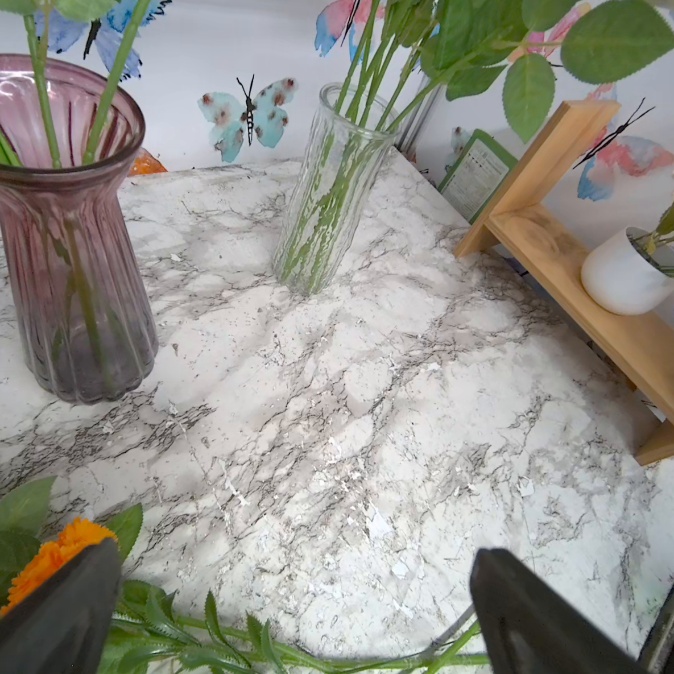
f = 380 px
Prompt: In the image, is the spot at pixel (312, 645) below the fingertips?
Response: yes

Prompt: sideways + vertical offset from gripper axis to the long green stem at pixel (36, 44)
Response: left 129 mm, up 129 mm

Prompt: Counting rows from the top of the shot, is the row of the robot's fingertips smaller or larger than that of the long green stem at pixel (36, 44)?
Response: larger

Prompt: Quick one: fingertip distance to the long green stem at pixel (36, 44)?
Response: 251 mm

